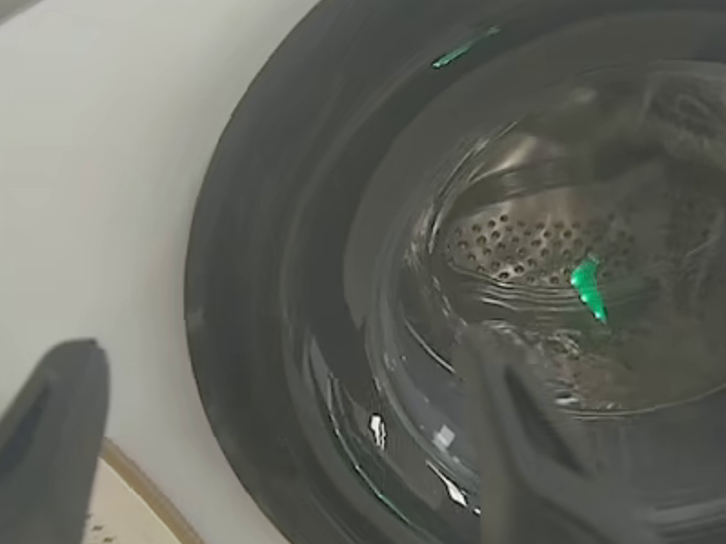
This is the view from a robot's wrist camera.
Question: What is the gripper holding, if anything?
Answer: nothing

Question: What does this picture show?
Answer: A gripper's two dark fingers are in front of a white machine with a round, dark-rimmed glass door, through which a perforated metal drum can be seen.

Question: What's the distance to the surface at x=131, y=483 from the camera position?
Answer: 0.588 m

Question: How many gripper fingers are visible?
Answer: two

